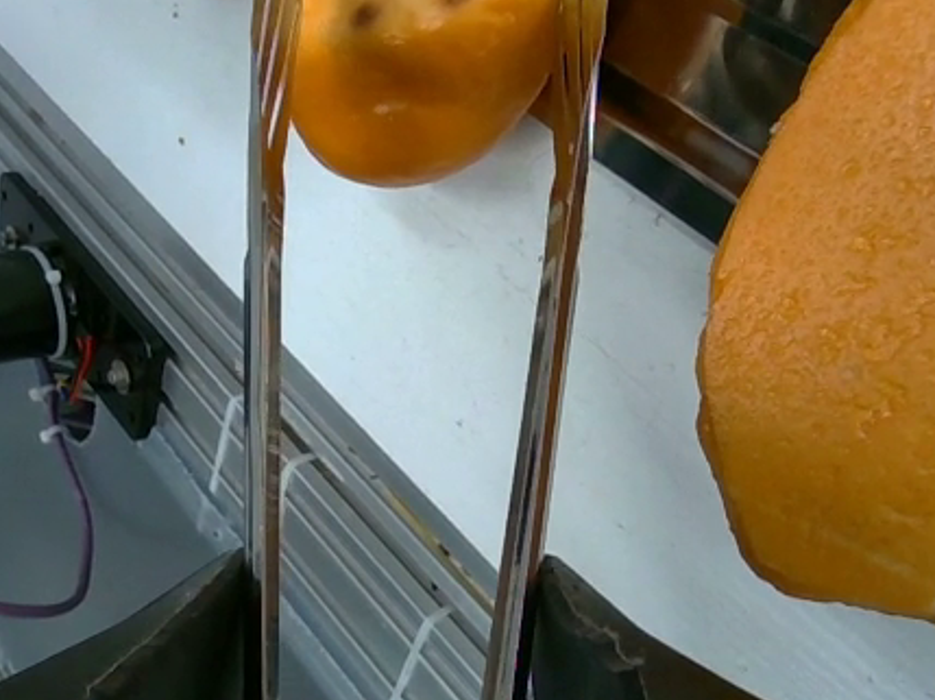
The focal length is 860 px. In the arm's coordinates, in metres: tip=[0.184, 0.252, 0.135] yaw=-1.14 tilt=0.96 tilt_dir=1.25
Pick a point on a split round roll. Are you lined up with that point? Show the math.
Split round roll: pixel (914, 347)
Where the gripper would land if lowered vertically: (730, 447)
Error right in the picture ~ 0.063 m
Error up in the picture ~ 0.041 m
Picture right, in the arm's axes = (cos(yaw), sin(yaw)) = (cos(-1.14), sin(-1.14)) = (0.418, -0.909)
Picture up, in the arm's axes = (-sin(yaw), cos(yaw)) = (0.909, 0.418)
Move = error right * picture right + error up * picture up = 0.063 * (0.418, -0.909) + 0.041 * (0.909, 0.418) = (0.064, -0.040) m
Target = tip + move = (0.184, 0.252) + (0.064, -0.040) = (0.248, 0.212) m
Length of the move = sqrt(0.064**2 + (-0.040)**2) = 0.075 m
Lined up (within 0.02 m)? 0.075 >= 0.02, so no
